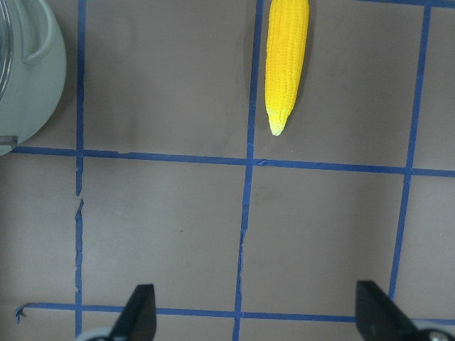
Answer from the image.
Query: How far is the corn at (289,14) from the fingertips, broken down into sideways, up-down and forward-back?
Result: right by 6.2 centimeters; up by 22.8 centimeters; forward by 28.0 centimeters
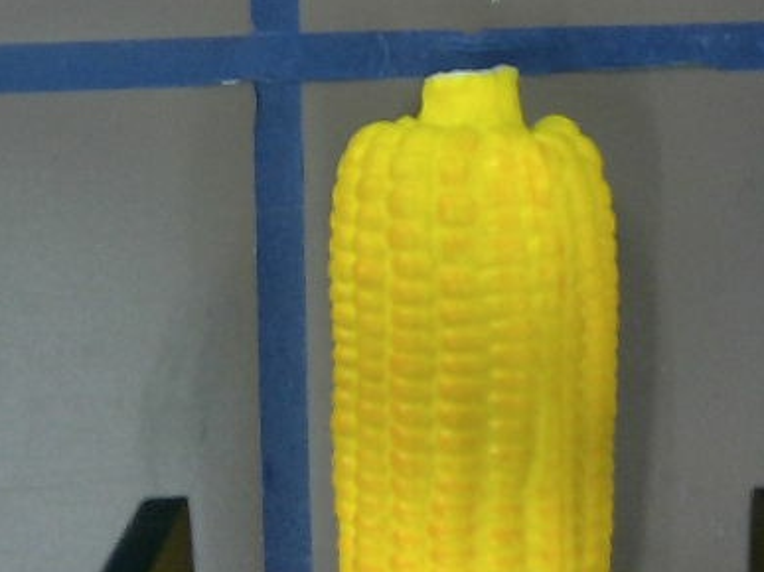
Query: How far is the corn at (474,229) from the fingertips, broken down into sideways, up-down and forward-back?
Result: right by 0.1 centimeters; up by 5.1 centimeters; back by 0.7 centimeters
